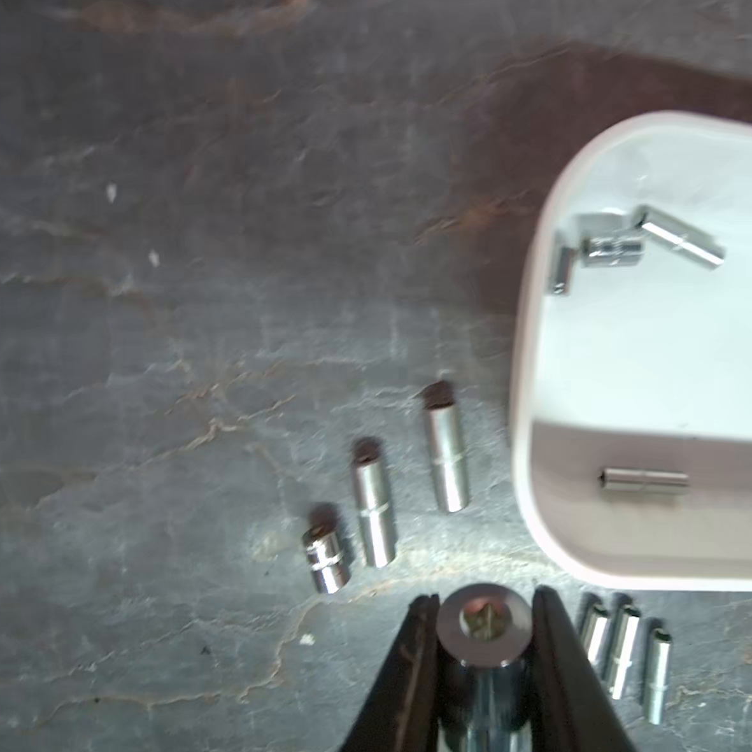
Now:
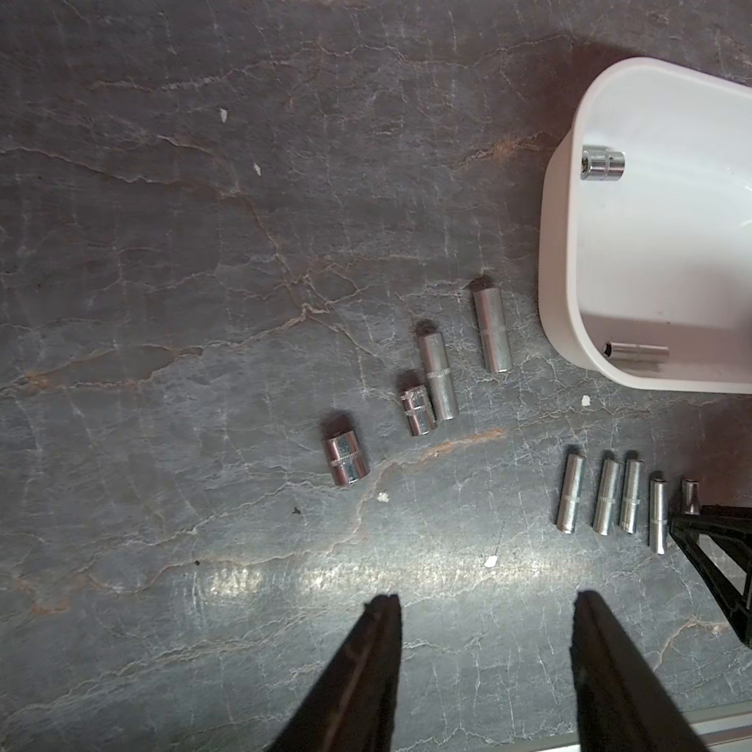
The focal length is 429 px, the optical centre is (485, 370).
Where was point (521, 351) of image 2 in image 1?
[487, 473]
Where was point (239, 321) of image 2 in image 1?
[136, 441]
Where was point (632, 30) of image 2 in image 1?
[678, 32]
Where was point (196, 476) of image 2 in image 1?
[92, 611]
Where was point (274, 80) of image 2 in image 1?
[173, 143]
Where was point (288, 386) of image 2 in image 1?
[194, 514]
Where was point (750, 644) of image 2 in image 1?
out of view
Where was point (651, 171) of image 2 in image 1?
[687, 241]
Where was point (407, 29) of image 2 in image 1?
[349, 60]
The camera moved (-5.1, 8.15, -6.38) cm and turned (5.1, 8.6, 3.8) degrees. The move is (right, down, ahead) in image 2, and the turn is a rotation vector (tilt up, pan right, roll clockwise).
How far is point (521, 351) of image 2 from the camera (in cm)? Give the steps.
In image 1: (487, 473)
Lens distortion: small
Corrected for the turn = (487, 473) rotated by (-5.1, -8.6, -3.8) degrees = (430, 517)
Disparity in y = 517 - 351 = 166 px
Pixels from centre = 517 - 370 = 147 px
Depth = (focal length * move down - pixels from centre * move ahead) / disparity = (429 * 8.15 - 147 * (-6.38)) / 166 = (3496.35 - (-937.86)) / 166 = 4434.21 / 166 = 26.7 cm
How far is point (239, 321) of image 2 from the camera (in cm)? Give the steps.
In image 1: (136, 441)
Lens distortion: small
Corrected for the turn = (136, 441) rotated by (-5.1, -8.6, -3.8) degrees = (11, 525)
Disparity in x = 11 - 239 = -228 px
Pixels from centre = 11 - 485 = -474 px
Depth = (focal length * move right - pixels from centre * move ahead) / disparity = (429 * (-5.1) - (-474) * (-6.38)) / (-228) = (-2187.9 - 3024.12) / (-228) = -5212.02 / (-228) = 22.9 cm
